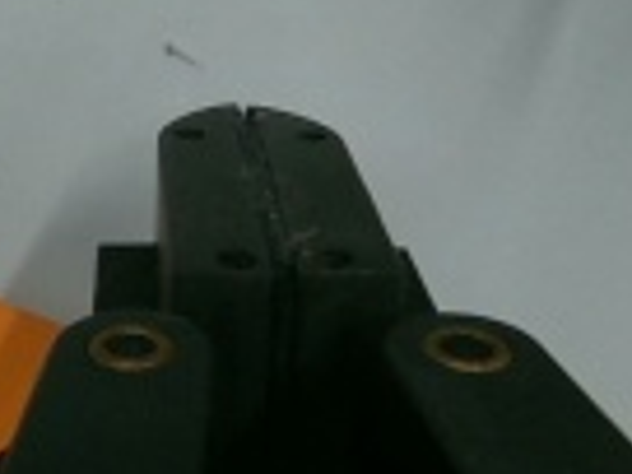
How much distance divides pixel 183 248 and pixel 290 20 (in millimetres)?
60

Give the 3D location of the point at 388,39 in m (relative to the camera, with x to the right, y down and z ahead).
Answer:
(0.009, -0.027, 0.139)

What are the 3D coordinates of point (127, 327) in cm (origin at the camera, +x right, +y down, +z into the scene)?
(-1.4, 0.7, 7.6)

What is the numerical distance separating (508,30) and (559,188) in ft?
0.08

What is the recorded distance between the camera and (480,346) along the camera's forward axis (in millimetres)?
77

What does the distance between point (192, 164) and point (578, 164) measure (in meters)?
0.06

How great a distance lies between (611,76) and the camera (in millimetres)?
147

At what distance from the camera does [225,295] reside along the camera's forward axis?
3.21 inches

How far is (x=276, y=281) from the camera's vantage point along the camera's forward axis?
0.274 feet

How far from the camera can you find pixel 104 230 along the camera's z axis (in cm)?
11.6

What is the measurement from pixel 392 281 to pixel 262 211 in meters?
0.01

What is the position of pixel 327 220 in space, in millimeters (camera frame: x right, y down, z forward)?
(1, -1, 90)

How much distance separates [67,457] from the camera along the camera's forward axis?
0.198 feet

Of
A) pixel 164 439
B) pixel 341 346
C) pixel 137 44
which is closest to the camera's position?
pixel 164 439

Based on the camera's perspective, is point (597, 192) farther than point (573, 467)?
Yes

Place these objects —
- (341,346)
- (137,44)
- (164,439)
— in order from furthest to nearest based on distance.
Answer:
(137,44) → (341,346) → (164,439)

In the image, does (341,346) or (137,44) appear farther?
(137,44)

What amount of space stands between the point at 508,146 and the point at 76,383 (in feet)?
0.27

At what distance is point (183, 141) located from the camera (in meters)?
0.10

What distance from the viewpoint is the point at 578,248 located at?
0.13m

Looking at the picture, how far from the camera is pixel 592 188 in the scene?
0.455ft

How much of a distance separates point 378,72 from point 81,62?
4.0 centimetres
